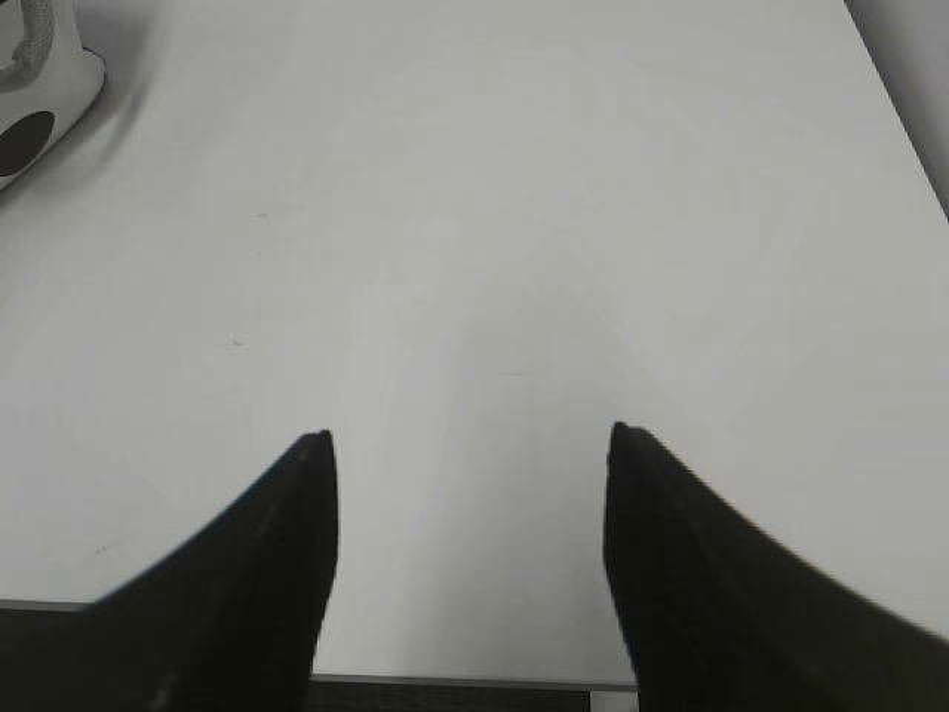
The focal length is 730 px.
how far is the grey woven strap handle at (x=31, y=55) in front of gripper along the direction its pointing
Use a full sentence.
Depth-wise, along the approach, the grey woven strap handle at (x=31, y=55) lies in front of the fingers by 338 mm.
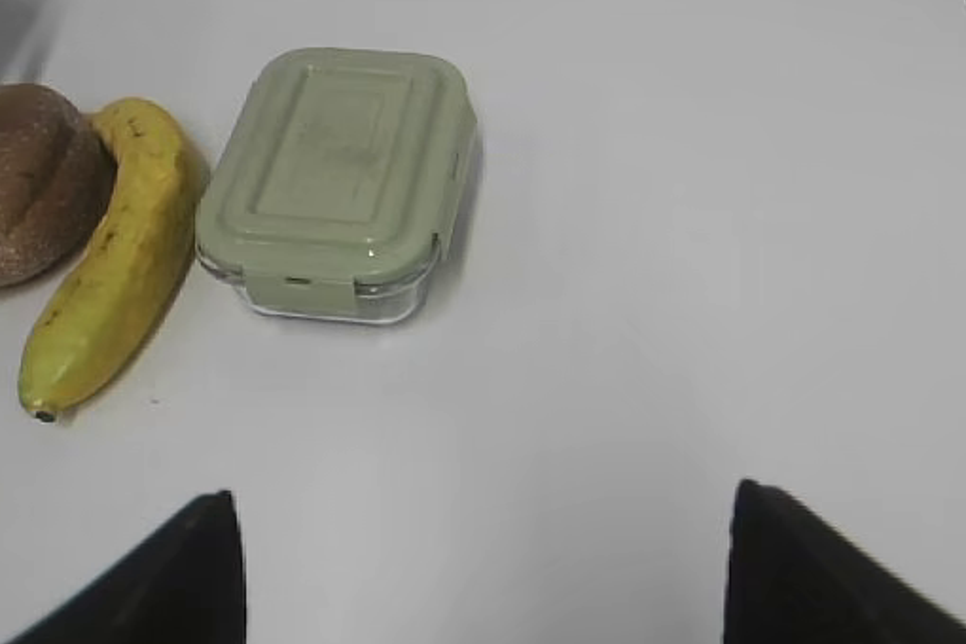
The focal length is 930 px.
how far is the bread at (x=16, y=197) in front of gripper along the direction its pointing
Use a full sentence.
Depth-wise, along the approach, the bread at (x=16, y=197) lies in front of the fingers by 312 mm.
